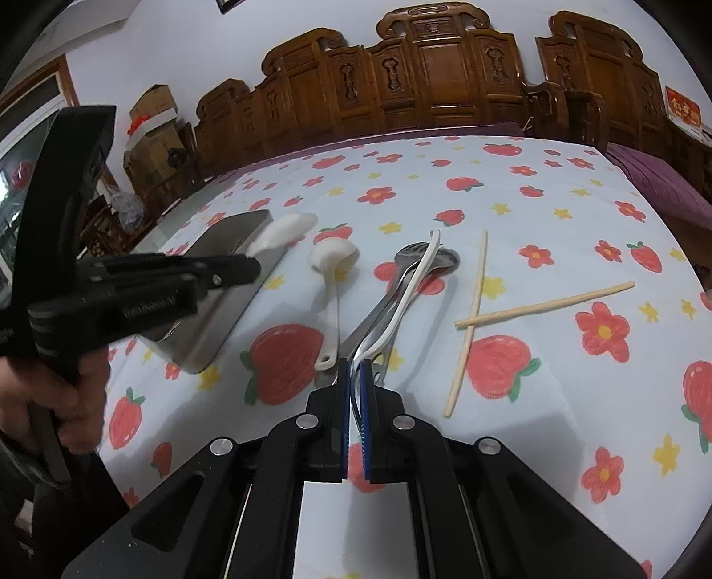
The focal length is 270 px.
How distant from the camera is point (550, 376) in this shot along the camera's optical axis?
0.142 meters

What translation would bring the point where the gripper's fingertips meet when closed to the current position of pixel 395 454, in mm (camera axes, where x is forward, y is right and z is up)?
(-59, 11, -8)

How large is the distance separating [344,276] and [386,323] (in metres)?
0.079

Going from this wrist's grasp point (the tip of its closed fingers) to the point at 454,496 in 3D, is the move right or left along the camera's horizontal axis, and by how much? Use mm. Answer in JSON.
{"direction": "right", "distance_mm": 22}

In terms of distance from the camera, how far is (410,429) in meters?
0.075

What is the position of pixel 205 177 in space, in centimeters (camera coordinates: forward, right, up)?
(172.2, -114.2, 93.6)

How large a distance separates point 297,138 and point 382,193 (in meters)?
1.229

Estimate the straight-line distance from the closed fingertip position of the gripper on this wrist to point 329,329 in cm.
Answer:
9.9

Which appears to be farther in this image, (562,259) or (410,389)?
(562,259)

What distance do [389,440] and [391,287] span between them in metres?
0.164

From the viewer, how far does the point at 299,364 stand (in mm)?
209

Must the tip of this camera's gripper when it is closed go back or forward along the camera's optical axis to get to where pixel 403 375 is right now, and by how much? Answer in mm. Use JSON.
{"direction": "forward", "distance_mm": 50}

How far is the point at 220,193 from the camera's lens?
71.5 cm

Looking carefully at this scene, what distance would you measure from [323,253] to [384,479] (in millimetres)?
232

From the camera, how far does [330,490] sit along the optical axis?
136 mm

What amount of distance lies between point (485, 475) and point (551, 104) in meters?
0.854

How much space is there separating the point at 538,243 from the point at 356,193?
275mm

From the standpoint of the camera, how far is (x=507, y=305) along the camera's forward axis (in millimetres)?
190

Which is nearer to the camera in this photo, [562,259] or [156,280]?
[156,280]

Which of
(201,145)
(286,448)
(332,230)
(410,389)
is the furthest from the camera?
(201,145)

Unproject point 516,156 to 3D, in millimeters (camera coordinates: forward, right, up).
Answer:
(378, 289, 258)

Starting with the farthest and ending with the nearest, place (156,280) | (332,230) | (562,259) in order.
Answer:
(332,230), (562,259), (156,280)

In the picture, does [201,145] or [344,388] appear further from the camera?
[201,145]

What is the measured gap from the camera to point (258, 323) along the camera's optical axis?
25.6 centimetres

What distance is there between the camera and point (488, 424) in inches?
5.43

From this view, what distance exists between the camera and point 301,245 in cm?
33.5

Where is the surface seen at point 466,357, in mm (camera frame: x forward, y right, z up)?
(172, 76, -38)
